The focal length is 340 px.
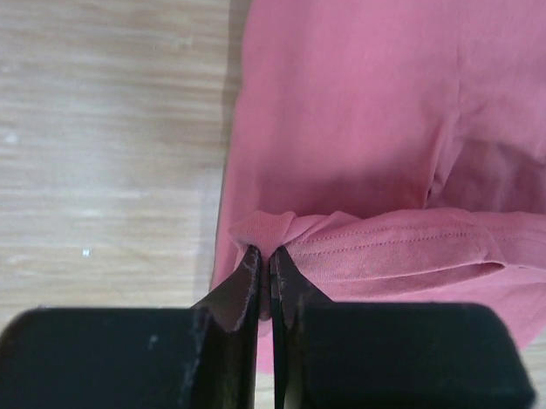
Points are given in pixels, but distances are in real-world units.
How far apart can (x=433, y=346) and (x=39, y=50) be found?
187 mm

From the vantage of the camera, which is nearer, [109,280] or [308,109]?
[308,109]

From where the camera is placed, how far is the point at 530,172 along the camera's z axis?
0.645 feet

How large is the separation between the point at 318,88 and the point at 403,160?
2.38 inches

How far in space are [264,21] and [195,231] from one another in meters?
0.12

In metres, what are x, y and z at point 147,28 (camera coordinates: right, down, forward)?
(-0.056, -0.079, 0.153)

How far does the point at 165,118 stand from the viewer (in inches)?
6.77

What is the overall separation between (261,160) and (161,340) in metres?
0.15

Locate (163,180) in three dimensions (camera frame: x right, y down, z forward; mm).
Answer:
(-60, -13, 187)

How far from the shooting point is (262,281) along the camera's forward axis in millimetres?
97

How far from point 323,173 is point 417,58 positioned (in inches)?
2.88

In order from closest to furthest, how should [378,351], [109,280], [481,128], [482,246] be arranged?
[378,351] < [482,246] < [481,128] < [109,280]

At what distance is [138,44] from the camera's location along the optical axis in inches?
6.12

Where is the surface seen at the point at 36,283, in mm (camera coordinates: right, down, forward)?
(-143, 48, 205)

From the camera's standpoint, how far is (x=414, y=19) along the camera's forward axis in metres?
0.16

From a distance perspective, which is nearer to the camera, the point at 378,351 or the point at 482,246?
the point at 378,351

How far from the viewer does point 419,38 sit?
165 millimetres

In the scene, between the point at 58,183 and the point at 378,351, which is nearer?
the point at 378,351

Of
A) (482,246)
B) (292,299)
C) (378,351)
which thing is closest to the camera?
(378,351)

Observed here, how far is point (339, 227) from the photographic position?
15.7cm

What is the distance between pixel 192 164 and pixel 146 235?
5.3 centimetres

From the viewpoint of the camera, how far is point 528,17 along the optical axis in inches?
6.62

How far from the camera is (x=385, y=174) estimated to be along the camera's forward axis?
0.19 meters
